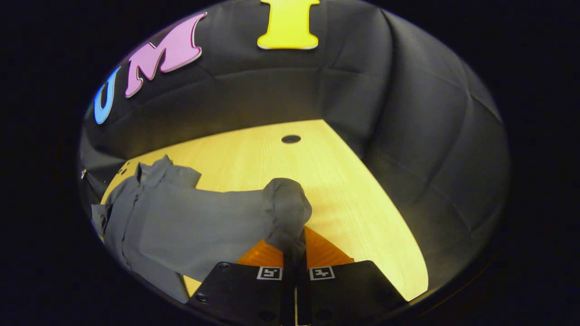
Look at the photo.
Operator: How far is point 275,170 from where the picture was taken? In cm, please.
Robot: ~27.8 centimeters.
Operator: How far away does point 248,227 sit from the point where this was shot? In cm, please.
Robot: ~16.9 centimeters.
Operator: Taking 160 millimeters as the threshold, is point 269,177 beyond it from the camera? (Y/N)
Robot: Y.
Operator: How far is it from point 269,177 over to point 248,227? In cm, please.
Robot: ~11.7 centimeters.
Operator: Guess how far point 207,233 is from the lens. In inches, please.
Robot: ~6.3 inches.
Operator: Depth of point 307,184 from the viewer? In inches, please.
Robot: ~9.4 inches.
